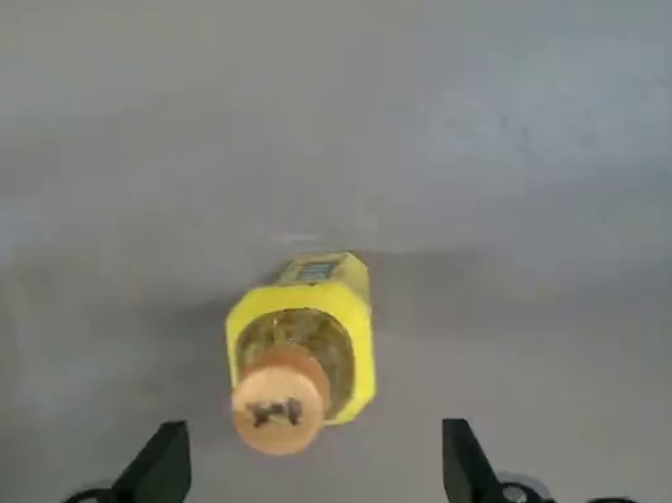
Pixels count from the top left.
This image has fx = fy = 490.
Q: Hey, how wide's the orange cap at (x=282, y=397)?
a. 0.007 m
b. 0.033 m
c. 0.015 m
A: b
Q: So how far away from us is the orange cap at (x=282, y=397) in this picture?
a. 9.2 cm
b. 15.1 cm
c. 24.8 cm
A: b
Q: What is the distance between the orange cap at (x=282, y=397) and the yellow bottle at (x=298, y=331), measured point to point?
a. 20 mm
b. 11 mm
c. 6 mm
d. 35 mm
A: d
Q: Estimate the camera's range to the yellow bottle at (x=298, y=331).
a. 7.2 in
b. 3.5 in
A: a
